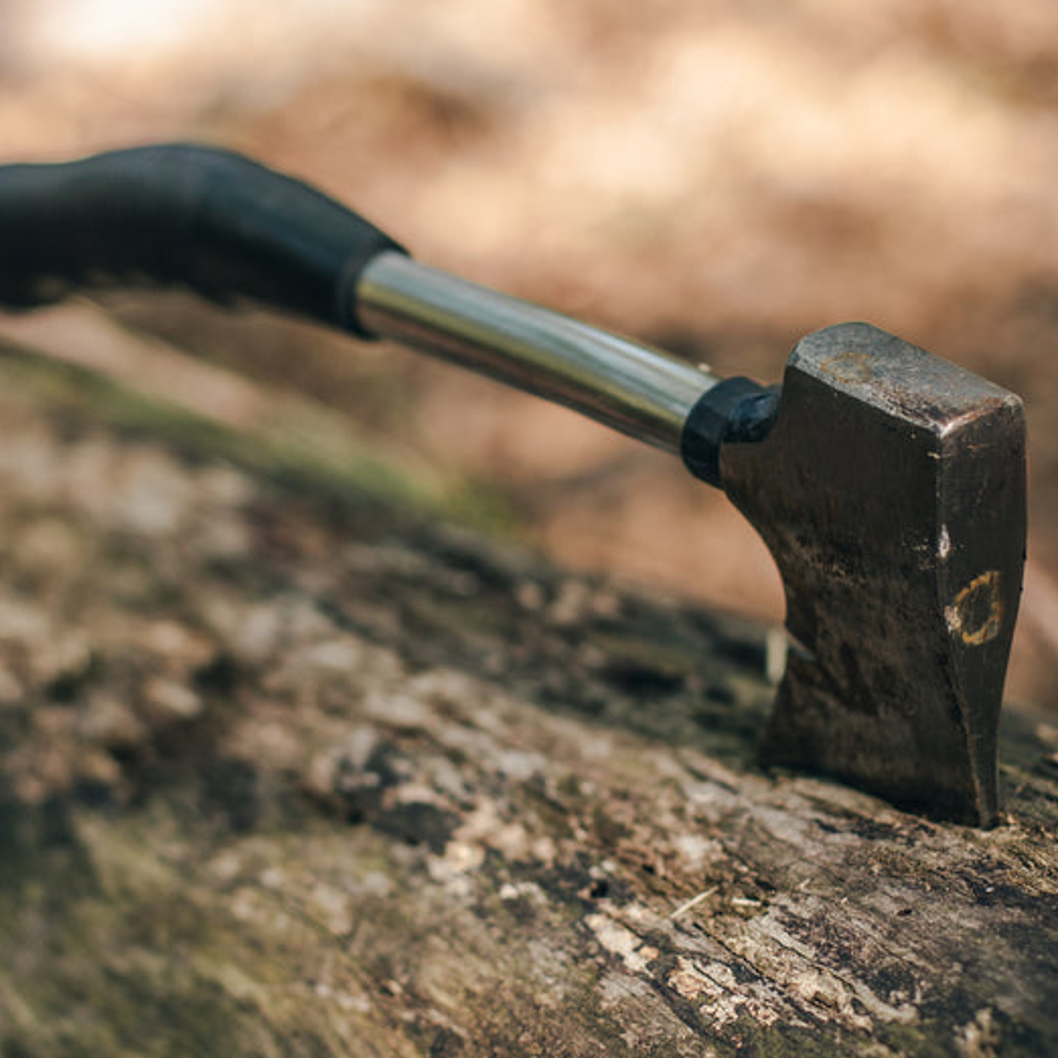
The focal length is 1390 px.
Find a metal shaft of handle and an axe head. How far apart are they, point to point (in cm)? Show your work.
Metal shaft of handle: at (532, 347), depth ≈ 34.3 cm
Axe head: at (888, 564), depth ≈ 29.5 cm
Difference across the image ≈ 9.2 cm
Depth difference = 34.3 − 29.5 = 4.8 cm
Distance = √(difference across the image² + depth difference²) = √(9.2² + 4.8²) = 10.4 cm
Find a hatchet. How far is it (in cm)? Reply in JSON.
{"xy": [785, 452], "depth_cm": 30.3}
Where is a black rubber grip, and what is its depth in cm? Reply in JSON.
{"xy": [165, 230], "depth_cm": 40.7}
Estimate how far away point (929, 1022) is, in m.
0.274
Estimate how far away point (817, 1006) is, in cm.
28.3
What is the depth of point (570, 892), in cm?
32.1
